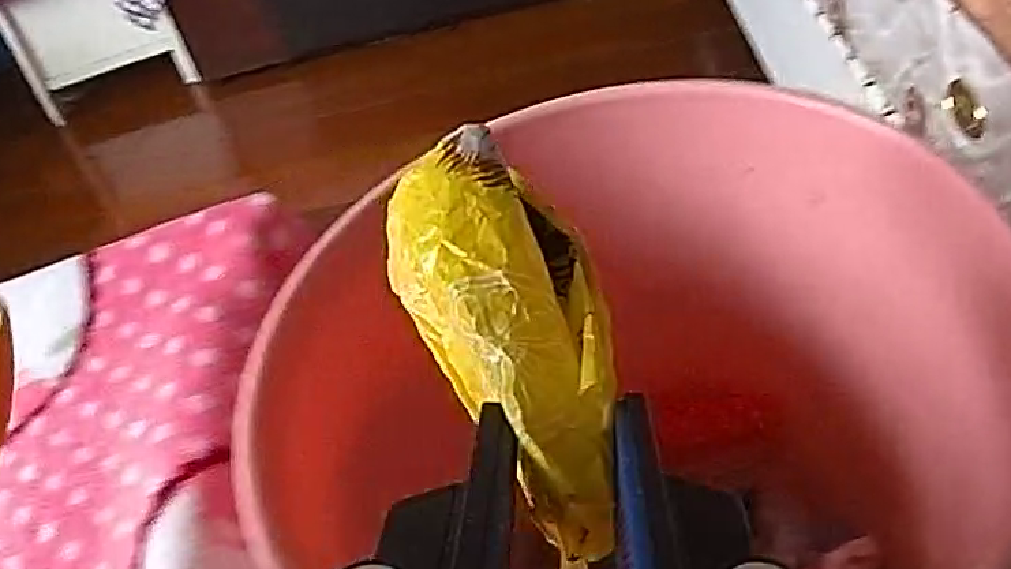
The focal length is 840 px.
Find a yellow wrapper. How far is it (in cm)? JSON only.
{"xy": [490, 279], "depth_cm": 13.8}
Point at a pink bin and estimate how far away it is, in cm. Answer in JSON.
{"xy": [778, 249], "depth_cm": 31.2}
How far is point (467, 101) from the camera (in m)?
1.32
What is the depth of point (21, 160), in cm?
157.1
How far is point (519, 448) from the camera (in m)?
0.12
